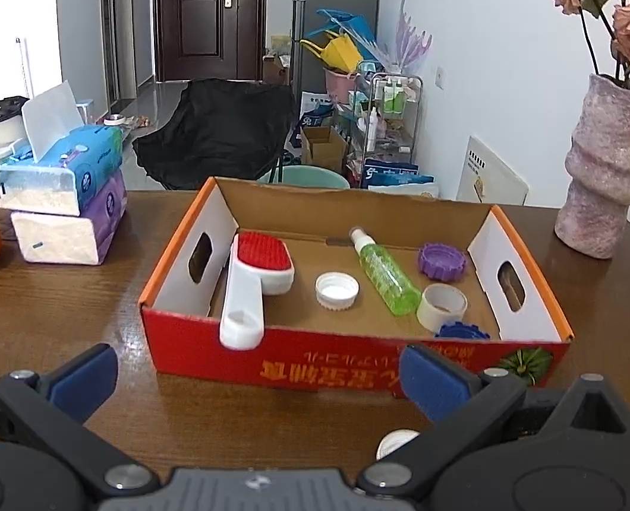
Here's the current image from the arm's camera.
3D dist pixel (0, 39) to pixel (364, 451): 295.2 centimeters.
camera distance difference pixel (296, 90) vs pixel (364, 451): 268.3 centimeters.
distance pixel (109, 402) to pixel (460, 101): 161.8 centimeters.
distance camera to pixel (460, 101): 157.0 centimeters.
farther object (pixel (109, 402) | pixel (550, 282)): Pixel (550, 282).
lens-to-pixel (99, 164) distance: 43.1 centimeters.
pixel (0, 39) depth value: 198.0 centimeters.
